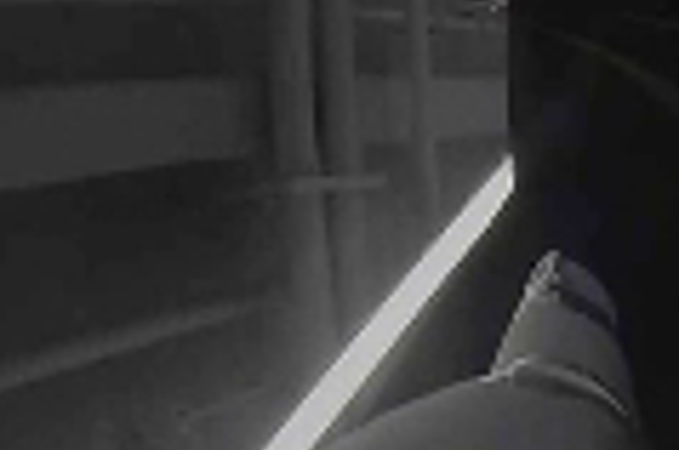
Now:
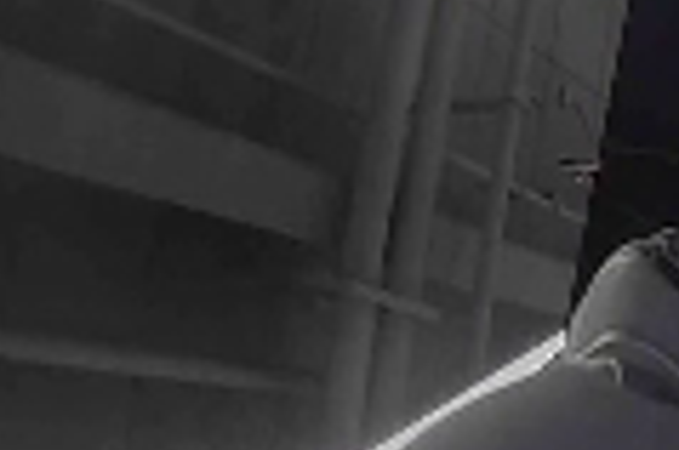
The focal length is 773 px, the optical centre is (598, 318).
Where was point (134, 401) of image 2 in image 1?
[110, 380]
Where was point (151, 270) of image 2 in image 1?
[91, 247]
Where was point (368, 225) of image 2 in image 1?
[292, 115]
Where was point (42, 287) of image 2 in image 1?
out of view
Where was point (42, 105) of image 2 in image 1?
out of view
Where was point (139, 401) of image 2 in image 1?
[115, 378]
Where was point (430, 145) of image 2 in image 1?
[336, 11]
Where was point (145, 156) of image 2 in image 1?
[54, 142]
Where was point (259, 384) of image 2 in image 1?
[225, 312]
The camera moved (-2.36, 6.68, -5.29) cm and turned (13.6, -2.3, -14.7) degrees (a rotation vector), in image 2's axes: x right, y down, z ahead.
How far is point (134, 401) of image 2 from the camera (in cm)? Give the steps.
In image 1: (110, 380)
Lens distortion: too large to triangulate
Depth by eye ≈ 225.4 cm
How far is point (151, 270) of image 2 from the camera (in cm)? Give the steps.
In image 1: (91, 247)
Lens distortion: too large to triangulate
Depth by eye ≈ 218.2 cm
